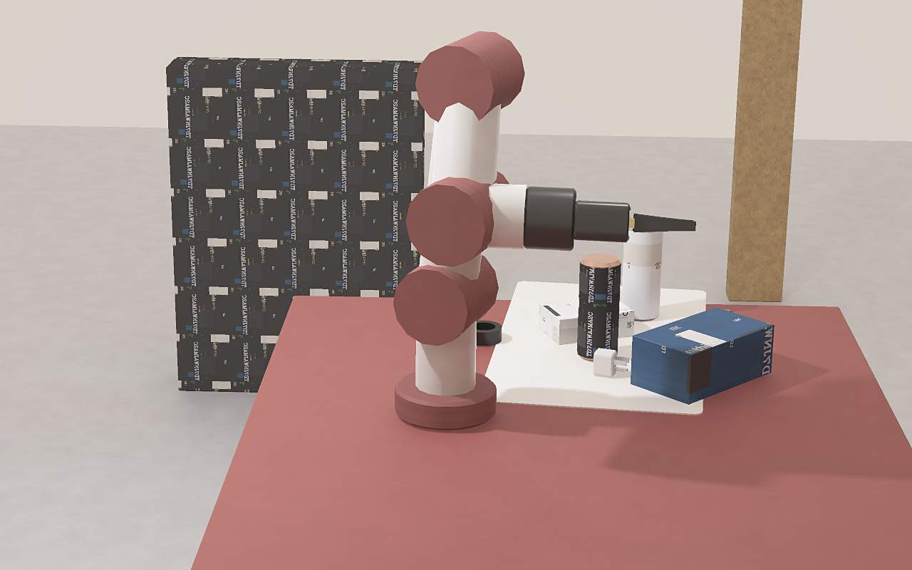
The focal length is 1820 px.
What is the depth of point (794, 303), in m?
5.025
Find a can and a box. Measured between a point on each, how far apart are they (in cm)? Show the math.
Can: pixel (598, 304), depth ≈ 233.8 cm
Box: pixel (702, 355), depth ≈ 222.2 cm
Offset across the image ≈ 13.1 cm
Depth offset = 233.8 - 222.2 = 11.6 cm
Total distance = √(offset across the image² + depth offset²) = √(13.1² + 11.6²) = 17.5 cm
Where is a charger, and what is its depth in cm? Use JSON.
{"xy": [608, 363], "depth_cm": 230.4}
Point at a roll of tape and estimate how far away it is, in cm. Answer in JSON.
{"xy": [488, 333], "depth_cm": 241.5}
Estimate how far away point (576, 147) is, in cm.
672.0
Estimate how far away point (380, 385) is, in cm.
228.3
